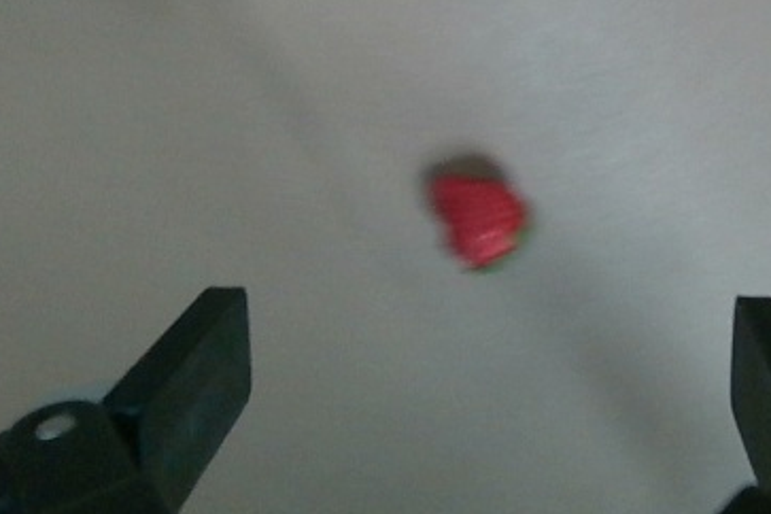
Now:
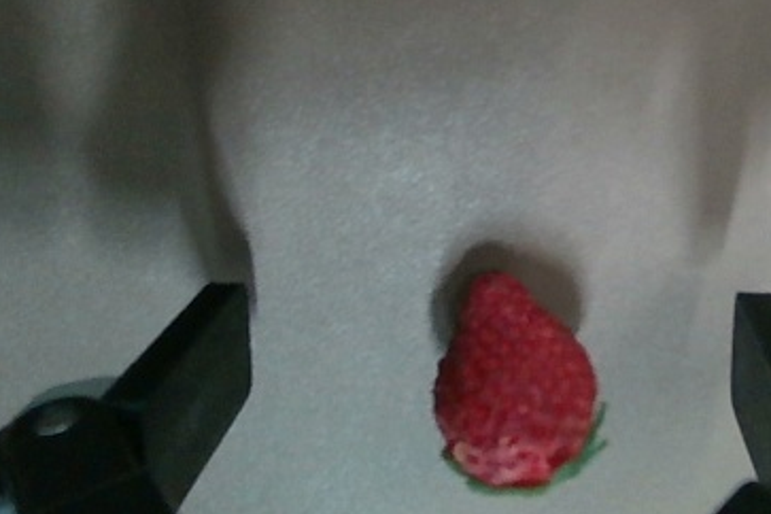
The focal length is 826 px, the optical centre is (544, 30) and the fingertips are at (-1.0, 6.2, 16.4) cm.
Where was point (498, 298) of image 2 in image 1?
[463, 190]
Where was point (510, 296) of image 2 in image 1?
[472, 188]
